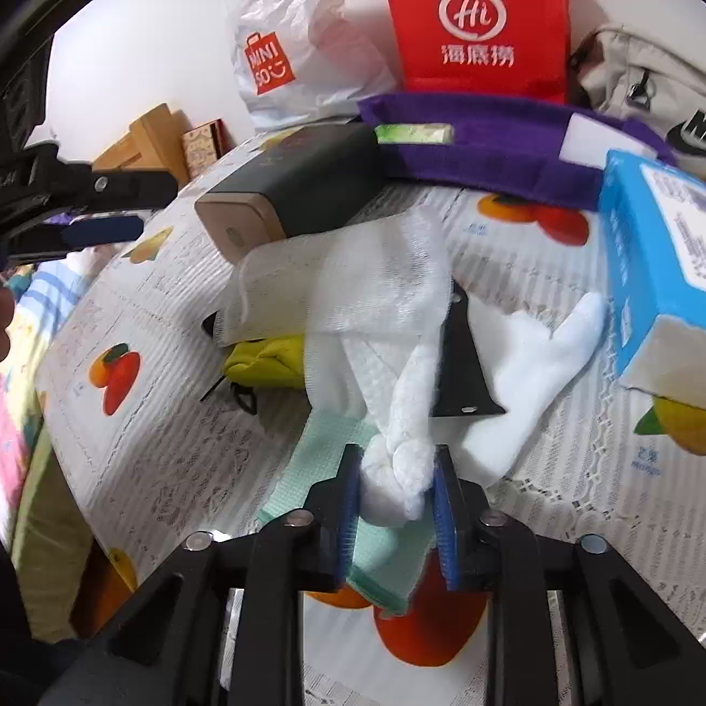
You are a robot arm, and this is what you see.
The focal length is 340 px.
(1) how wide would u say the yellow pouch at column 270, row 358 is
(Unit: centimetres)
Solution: 2.2 cm
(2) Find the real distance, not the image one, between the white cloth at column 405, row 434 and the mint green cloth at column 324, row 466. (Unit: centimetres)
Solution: 3.9 cm
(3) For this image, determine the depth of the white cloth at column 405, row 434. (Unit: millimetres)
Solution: 118 mm
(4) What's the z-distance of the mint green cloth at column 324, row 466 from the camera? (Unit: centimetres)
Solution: 13.1 cm
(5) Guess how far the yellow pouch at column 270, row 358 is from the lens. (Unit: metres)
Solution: 0.134 m
